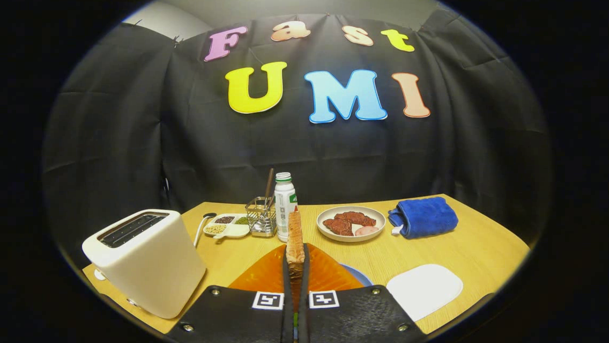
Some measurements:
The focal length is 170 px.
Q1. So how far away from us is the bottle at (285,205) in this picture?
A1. 41.1 cm or so.

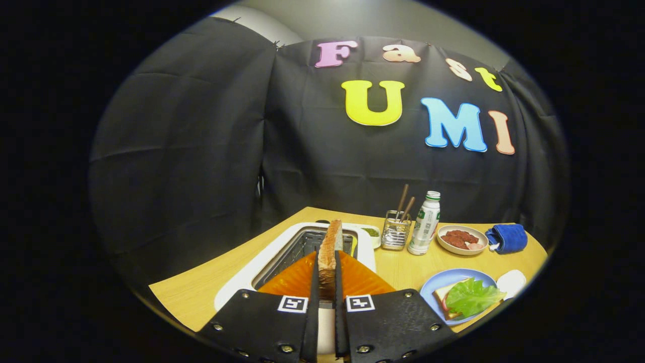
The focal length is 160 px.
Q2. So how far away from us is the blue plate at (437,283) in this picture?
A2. 21.2 cm or so.

